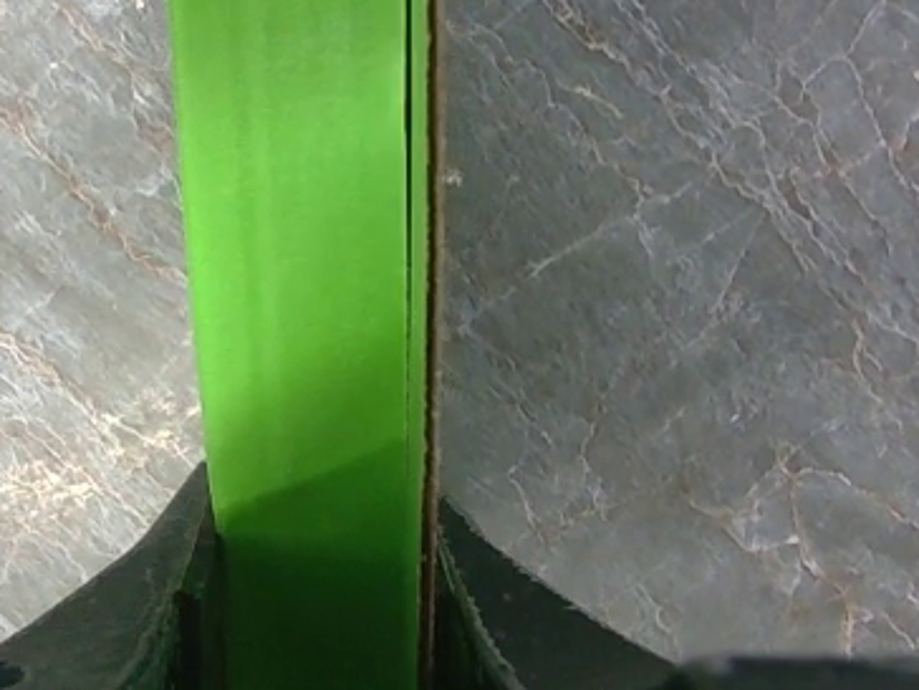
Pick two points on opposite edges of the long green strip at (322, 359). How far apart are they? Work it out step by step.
Real span ≈ 2.3 cm
Opposite edges: (197, 358), (421, 361)
Apparent span = √((421 − 197)² + (361 − 358)²) = 224 px
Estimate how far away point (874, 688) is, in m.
0.03
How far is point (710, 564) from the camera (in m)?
0.20
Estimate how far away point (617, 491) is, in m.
0.20
